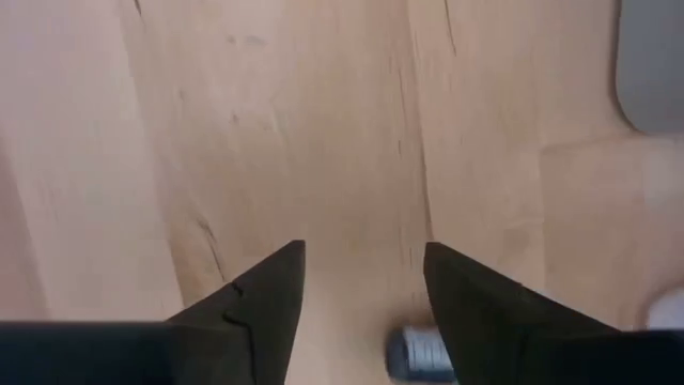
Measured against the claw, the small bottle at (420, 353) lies right.
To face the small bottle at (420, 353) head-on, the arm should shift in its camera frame down.
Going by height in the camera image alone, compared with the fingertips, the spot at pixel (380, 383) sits lower.
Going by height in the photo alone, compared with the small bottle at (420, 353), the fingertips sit higher.
